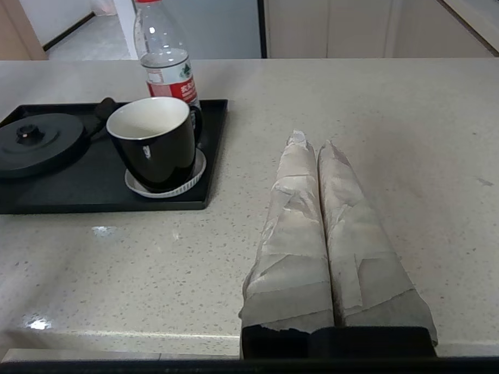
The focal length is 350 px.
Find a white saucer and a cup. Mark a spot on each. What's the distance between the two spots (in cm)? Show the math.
White saucer: at (133, 184), depth ≈ 43.4 cm
Cup: at (135, 127), depth ≈ 41.9 cm
Offset in the image plane ≈ 7.0 cm
Depth offset = 43.4 - 41.9 = 1.5 cm
Straight-line distance = √(offset in the image plane² + depth offset²) = √(7.0² + 1.5²) = 7.2 cm
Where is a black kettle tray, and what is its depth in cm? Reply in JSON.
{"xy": [85, 188], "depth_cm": 43.9}
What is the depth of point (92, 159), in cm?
48.1
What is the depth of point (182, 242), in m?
0.380
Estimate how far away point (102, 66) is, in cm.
68.7
